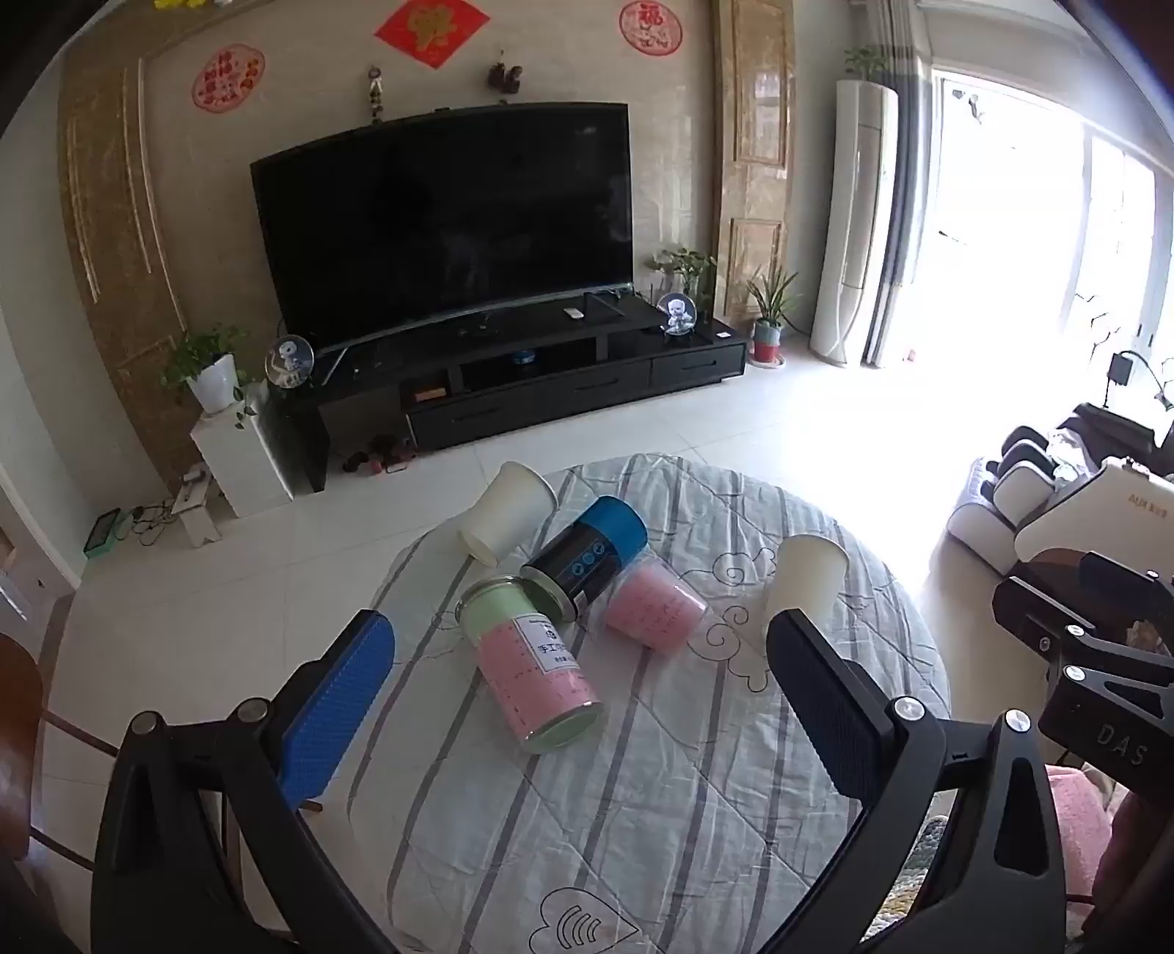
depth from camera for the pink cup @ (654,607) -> 34.3 centimetres
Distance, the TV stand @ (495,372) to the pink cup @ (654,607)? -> 154.3 centimetres
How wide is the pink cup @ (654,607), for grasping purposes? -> 7.2 centimetres
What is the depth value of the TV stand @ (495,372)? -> 173.9 centimetres
